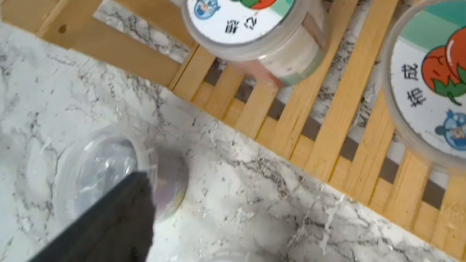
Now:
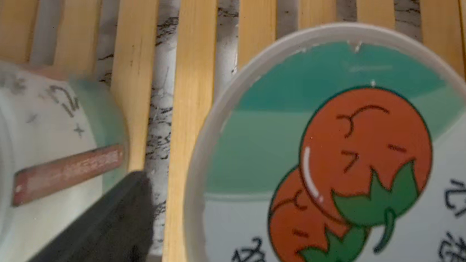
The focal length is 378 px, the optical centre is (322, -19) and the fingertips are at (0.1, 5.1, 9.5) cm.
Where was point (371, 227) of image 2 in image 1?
out of view
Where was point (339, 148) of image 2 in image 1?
out of view
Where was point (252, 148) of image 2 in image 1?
[426, 28]
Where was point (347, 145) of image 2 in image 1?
out of view
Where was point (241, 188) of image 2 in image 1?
[415, 41]
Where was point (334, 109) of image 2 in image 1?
out of view
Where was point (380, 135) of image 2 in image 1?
out of view
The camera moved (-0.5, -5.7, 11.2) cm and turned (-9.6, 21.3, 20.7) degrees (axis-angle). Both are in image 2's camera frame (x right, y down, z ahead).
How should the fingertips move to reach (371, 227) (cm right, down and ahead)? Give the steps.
In image 1: out of view, so can't triangulate
Depth ~ 9.3 cm
Right of the camera ~ 1.2 cm
Down from the camera ~ 5.6 cm
Offset = (right, down, depth) - fingertips = (1.2, 5.6, 9.3) - (0.1, 5.1, 9.5) = (1.1, 0.5, -0.2) cm
Between the fingers? yes
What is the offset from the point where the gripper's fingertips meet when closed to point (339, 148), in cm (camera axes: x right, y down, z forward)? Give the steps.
In image 1: out of view, so can't triangulate
Depth ~ 9.7 cm
Right of the camera ~ 0.4 cm
Down from the camera ~ 4.0 cm
Offset = (right, down, depth) - fingertips = (0.4, 4.0, 9.7) - (0.1, 5.1, 9.5) = (0.3, -1.1, 0.2) cm
Between the fingers? maybe
